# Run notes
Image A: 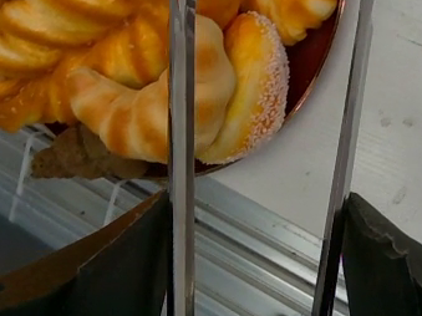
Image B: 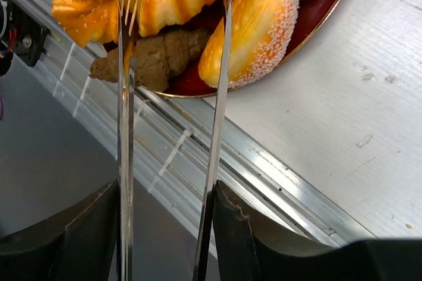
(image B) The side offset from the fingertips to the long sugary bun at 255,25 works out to 6.1cm to the right.
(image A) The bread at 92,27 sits 20.6cm from the gripper's fingertips.
